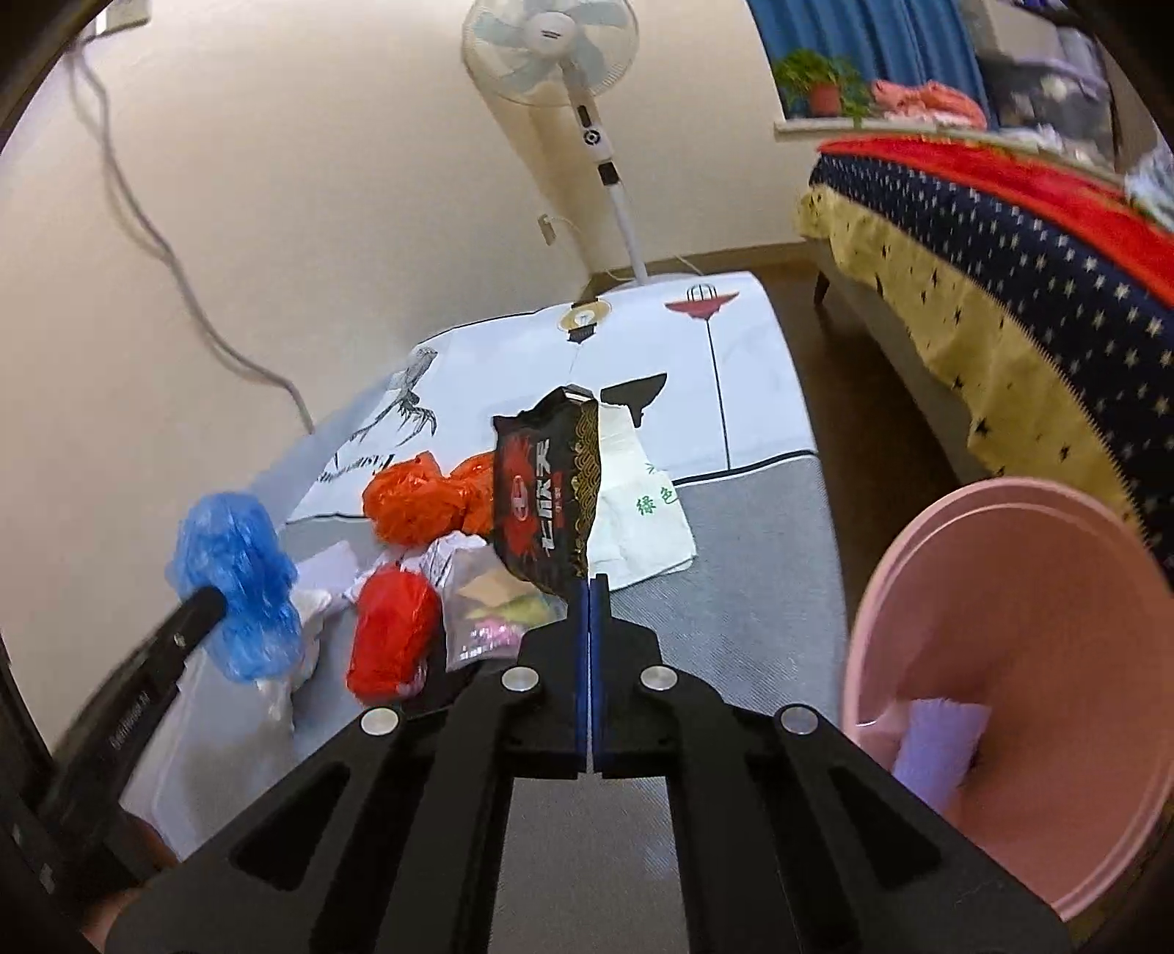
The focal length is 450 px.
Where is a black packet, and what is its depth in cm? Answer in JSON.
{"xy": [548, 472], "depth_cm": 13.4}
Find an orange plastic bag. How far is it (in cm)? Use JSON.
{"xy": [413, 505], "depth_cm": 26.2}
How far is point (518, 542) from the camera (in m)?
0.148
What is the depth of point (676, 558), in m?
0.225
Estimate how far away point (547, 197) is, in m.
1.183
